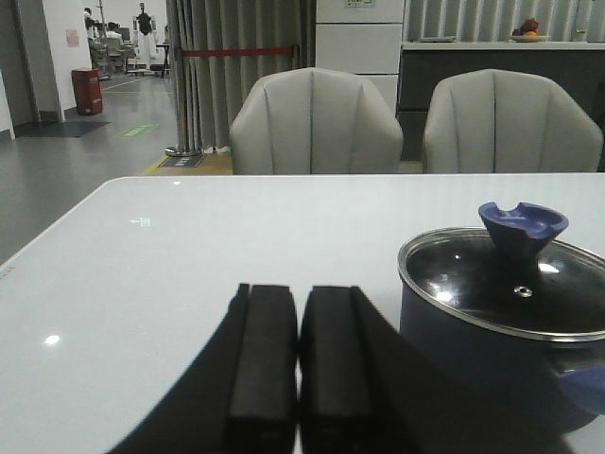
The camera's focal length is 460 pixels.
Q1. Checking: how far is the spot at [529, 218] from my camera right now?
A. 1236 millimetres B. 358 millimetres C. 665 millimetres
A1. B

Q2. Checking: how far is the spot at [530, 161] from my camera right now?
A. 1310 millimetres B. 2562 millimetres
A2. A

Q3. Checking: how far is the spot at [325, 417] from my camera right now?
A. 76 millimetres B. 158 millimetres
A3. A

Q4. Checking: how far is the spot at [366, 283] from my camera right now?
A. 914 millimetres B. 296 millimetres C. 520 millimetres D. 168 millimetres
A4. C

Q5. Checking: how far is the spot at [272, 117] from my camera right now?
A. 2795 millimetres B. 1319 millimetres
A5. B

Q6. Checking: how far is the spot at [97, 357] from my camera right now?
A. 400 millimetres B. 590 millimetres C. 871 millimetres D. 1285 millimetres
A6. A

